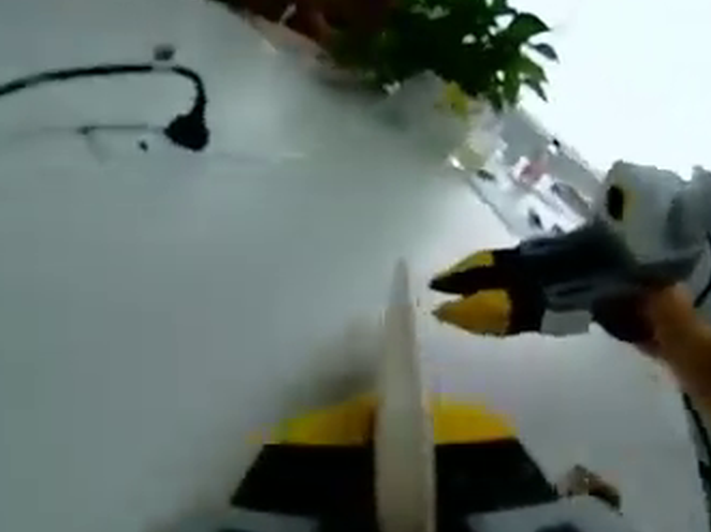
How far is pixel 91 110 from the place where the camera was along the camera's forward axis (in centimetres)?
29.3

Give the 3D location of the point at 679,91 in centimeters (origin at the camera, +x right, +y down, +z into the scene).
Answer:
(172.1, -87.3, 179.3)

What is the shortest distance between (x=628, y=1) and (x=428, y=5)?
1886mm

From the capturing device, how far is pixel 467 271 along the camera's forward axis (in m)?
0.296

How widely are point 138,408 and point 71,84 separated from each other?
28.8cm

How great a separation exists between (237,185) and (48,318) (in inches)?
8.08

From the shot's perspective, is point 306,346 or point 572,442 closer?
point 306,346

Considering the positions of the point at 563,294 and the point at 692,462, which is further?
the point at 692,462

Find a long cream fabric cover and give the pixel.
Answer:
[398, 355]

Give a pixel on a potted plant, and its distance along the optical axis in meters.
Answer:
[456,33], 0.795 meters

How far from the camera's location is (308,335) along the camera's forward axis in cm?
25.9

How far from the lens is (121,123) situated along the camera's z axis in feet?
1.010

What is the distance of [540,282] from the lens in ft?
0.869

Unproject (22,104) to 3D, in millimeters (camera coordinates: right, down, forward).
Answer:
(-246, -103, 244)

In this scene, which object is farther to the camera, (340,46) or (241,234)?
(340,46)

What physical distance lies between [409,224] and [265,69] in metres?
0.377

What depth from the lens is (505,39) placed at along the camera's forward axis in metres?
0.801

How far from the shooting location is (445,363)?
312mm

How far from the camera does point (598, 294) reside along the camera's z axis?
0.808 ft
